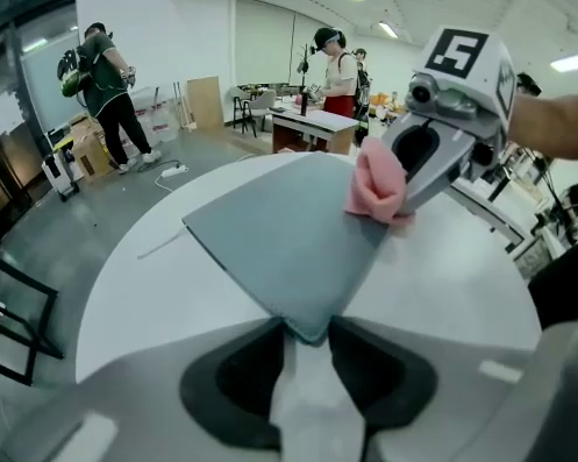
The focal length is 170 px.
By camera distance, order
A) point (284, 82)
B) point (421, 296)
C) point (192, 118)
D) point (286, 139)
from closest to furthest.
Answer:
1. point (421, 296)
2. point (286, 139)
3. point (192, 118)
4. point (284, 82)

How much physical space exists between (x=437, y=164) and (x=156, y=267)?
265 millimetres

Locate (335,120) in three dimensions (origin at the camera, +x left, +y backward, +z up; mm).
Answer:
(-337, -1163, 835)

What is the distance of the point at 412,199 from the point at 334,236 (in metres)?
0.081

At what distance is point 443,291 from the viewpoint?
120mm

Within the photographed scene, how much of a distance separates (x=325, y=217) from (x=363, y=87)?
1.846 metres

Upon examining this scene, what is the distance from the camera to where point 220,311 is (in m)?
0.114

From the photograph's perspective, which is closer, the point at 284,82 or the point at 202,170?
the point at 202,170

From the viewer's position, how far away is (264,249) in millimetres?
141

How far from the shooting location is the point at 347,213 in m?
0.169

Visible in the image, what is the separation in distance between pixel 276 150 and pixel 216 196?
4.963 ft

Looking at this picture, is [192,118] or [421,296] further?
[192,118]

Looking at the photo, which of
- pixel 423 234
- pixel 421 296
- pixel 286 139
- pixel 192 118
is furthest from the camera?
pixel 192 118

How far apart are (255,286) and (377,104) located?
6.582 m

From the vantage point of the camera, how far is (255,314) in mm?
112

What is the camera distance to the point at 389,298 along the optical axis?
4.68 inches

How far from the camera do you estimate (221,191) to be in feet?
0.673

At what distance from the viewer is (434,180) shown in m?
0.123

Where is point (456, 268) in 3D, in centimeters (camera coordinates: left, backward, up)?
(-17.5, -13.6, -3.9)

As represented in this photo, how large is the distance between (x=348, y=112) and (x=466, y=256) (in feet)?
5.691

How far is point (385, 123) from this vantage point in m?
4.357

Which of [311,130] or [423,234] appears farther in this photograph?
[311,130]

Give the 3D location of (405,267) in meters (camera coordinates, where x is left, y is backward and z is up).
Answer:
(-0.105, -0.138, -0.033)
